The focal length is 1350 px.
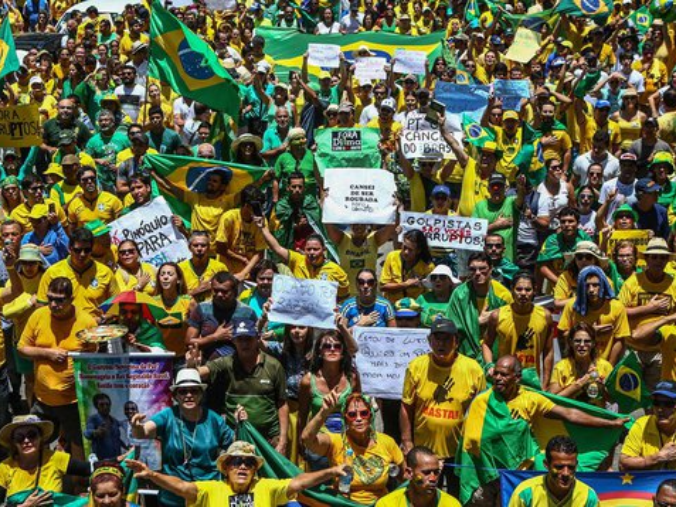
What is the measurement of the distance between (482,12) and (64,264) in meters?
15.2

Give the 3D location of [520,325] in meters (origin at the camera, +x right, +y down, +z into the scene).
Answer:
(1.37, 0.54, 10.20)

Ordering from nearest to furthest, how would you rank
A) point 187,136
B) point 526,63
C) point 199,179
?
1. point 199,179
2. point 187,136
3. point 526,63

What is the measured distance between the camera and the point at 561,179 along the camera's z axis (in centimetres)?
1375

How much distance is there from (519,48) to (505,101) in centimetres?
275

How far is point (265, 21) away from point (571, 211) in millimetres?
13326

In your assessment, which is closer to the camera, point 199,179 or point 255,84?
point 199,179

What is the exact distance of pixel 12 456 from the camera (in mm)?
8532

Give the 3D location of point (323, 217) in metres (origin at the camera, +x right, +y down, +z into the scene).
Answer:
(-0.13, -0.34, 12.70)

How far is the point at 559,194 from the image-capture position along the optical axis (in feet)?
44.7

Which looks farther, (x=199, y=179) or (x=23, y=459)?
(x=199, y=179)

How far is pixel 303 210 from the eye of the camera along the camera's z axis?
13425 mm

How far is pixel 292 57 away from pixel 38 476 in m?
14.1

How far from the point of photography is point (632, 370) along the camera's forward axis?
9.57 m

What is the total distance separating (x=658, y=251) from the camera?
10868 millimetres

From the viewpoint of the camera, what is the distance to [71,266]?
10.7m

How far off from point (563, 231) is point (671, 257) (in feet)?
3.10

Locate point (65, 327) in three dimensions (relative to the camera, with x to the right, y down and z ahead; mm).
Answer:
(-2000, 547, 9917)

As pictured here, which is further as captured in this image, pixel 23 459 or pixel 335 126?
pixel 335 126

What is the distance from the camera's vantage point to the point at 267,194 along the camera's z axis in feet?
48.1

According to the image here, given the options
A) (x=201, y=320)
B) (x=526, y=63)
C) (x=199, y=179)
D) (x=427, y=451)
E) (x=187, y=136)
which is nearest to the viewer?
(x=427, y=451)

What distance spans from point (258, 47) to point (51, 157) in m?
4.93

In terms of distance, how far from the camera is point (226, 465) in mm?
8166
